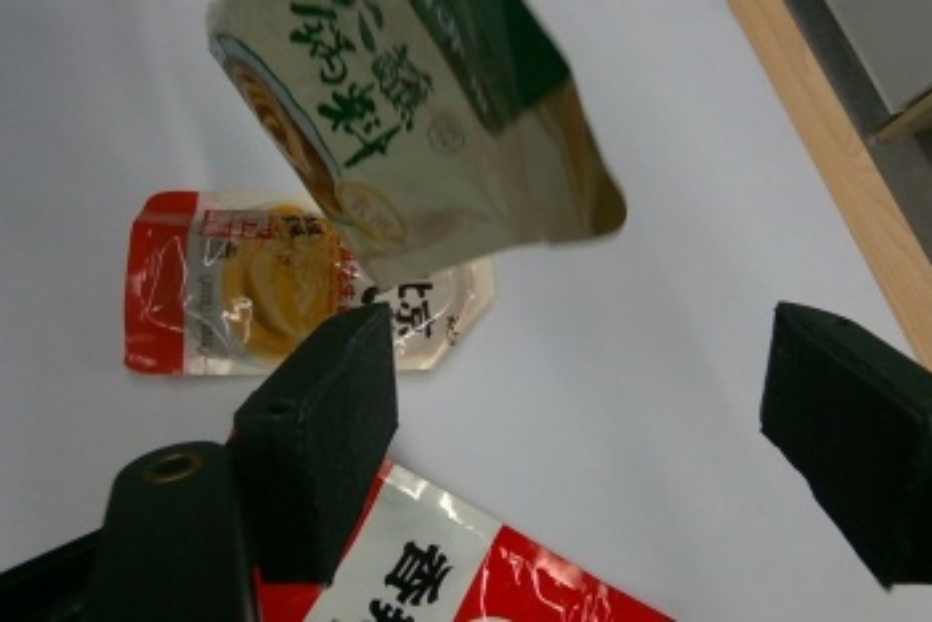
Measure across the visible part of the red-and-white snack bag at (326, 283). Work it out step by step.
Actual size ≈ 16.0 cm
Edge pixels: (128, 283), (492, 283)
Size in the image = 492 - 128 = 364 px
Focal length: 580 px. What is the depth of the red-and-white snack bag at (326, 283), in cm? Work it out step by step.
Distance from the camera = focal length · actual size / size in the image = 580 · 16.0 / 364 = 25.5 cm
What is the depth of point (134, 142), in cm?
27.7
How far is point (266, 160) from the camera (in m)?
0.29
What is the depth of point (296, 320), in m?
0.26
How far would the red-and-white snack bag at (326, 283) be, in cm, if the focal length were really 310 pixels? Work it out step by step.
Distance from the camera = focal length · actual size / size in the image = 310 · 16.0 / 364 = 13.6 cm
